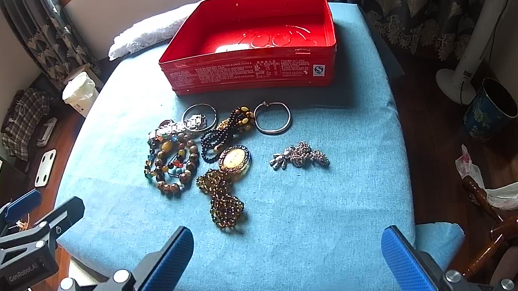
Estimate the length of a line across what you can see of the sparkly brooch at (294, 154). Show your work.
Real size ≈ 5.6 cm
Endpoints: (273, 156), (323, 153)
Size in pixels = √((323 − 273)² + (156 − 153)²) = 50 px
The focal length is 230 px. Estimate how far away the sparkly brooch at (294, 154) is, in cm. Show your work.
Depth = focal length × real size ÷ size in pixels = 230 × 5.6 ÷ 50 = 25.8 cm
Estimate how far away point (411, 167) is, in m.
0.79
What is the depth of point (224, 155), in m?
0.25
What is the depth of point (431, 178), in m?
0.76
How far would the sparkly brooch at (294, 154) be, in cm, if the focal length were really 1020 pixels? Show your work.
Depth = focal length × real size ÷ size in pixels = 1020 × 5.6 ÷ 50 = 114.2 cm
